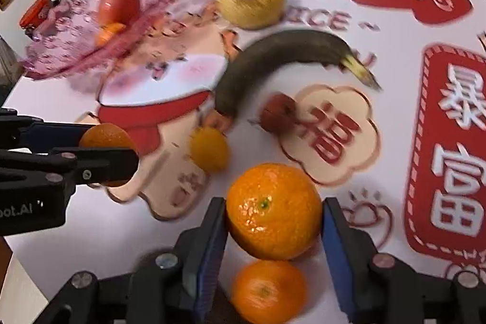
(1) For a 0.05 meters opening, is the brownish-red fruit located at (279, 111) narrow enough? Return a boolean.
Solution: true
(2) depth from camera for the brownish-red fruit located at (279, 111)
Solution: ~0.218 meters
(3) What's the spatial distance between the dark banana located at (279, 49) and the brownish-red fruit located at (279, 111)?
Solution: ~0.070 meters
